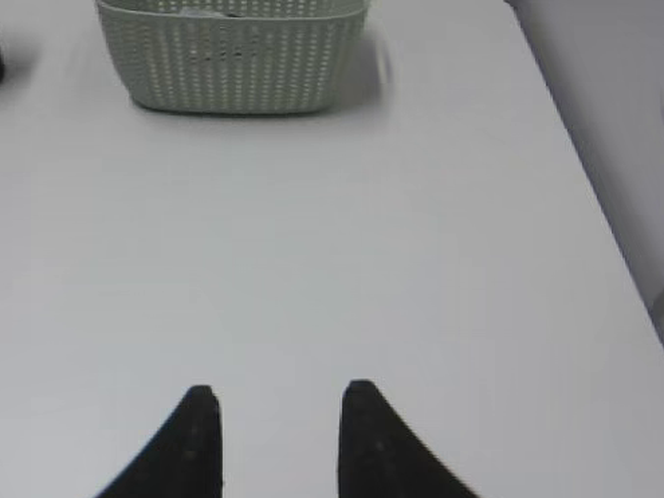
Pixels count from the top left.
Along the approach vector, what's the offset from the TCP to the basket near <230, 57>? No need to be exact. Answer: About 38 cm, forward only.
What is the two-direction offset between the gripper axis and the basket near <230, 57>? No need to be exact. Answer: Go 3 cm left and 4 cm up.
